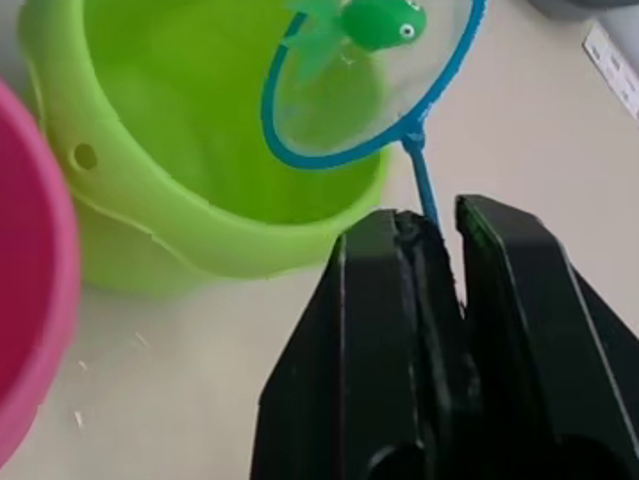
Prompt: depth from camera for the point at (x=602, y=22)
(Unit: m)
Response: It's roughly 0.603 m from the lens.

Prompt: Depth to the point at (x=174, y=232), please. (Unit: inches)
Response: Roughly 7.5 in from the viewpoint.

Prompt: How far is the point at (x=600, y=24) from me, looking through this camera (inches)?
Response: 23.8 in.

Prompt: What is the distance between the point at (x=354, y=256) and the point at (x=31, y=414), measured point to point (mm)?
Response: Looks like 105 mm.

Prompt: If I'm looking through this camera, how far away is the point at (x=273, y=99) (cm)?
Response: Maybe 21.0 cm.

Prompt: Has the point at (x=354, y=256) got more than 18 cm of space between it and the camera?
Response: No

